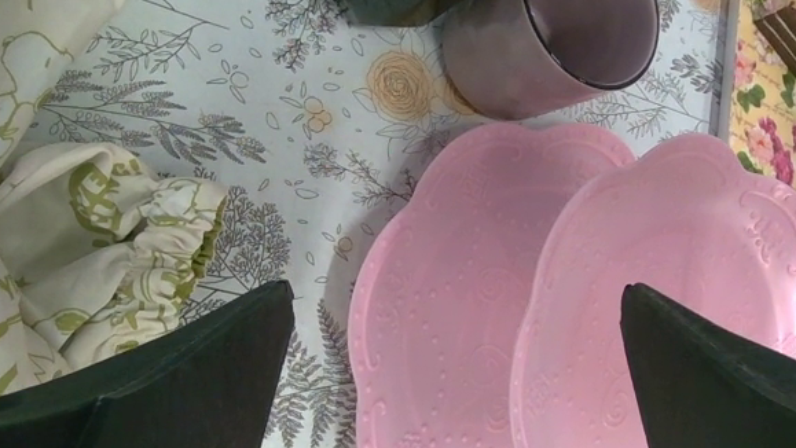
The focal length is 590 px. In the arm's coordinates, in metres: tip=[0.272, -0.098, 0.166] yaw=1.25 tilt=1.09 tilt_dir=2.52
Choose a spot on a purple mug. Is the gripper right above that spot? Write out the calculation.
Purple mug: pixel (554, 2)
Where the gripper would land: (298, 294)
Gap right in the image ≈ 0.133 m
Gap up in the image ≈ 0.171 m
Image right, in the arm's axes = (cos(yaw), sin(yaw)) = (cos(1.25), sin(1.25)) = (0.315, 0.949)
Image up, in the arm's axes = (-sin(yaw), cos(yaw)) = (-0.949, 0.315)
Move = gap right * image right + gap up * image up = 0.133 * (0.315, 0.949) + 0.171 * (-0.949, 0.315) = (-0.120, 0.180) m
New position = tip + move = (0.272, -0.098) + (-0.120, 0.180) = (0.152, 0.082) m
Length of the move = sqrt((-0.120)^2 + 0.180^2) = 0.216 m
Lined up (within 0.02 m)? 0.216 >= 0.02, so no
